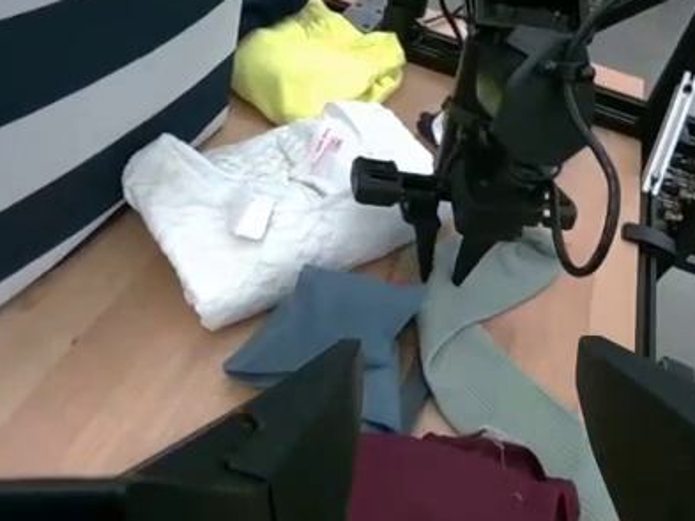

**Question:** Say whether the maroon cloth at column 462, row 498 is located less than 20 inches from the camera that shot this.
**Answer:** Yep

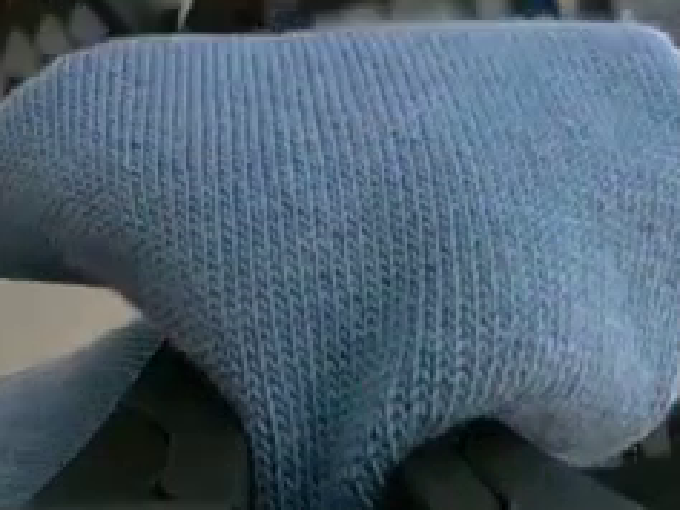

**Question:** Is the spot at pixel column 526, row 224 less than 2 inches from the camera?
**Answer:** Nope

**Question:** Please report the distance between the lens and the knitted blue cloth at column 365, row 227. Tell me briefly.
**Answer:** Roughly 3.3 inches from the viewpoint.

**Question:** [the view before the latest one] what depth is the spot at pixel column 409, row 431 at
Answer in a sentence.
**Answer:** It's roughly 16.4 inches from the lens.

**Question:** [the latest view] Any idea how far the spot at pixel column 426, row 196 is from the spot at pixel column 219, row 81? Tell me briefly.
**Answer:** ~0.9 inches

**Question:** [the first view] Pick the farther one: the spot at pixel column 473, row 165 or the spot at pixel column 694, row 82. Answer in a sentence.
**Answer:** The farther one is the spot at pixel column 694, row 82.

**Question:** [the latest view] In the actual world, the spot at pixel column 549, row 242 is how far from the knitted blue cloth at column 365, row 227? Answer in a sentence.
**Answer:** It comes to 0.7 inches.

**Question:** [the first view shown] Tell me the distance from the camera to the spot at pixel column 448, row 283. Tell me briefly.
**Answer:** Close to 20.1 inches.

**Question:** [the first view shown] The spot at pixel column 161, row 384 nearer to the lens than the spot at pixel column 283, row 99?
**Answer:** Yep

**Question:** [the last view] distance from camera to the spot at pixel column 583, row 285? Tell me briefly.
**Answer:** Estimated at 3.5 inches.

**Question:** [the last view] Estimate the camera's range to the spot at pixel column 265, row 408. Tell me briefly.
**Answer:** Roughly 3.1 inches from the viewpoint.

